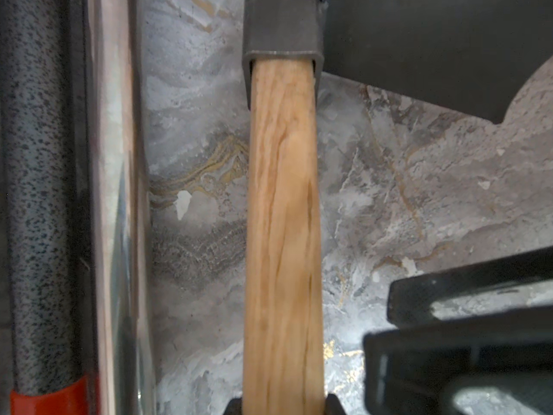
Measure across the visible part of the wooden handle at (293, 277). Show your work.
Physical size: about 2.3 cm
Edge pixels: (246, 277), (320, 277)
Apparent size = 320 - 246 = 74 px
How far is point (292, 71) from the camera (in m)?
0.10
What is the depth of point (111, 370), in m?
0.11
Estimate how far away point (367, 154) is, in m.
0.14
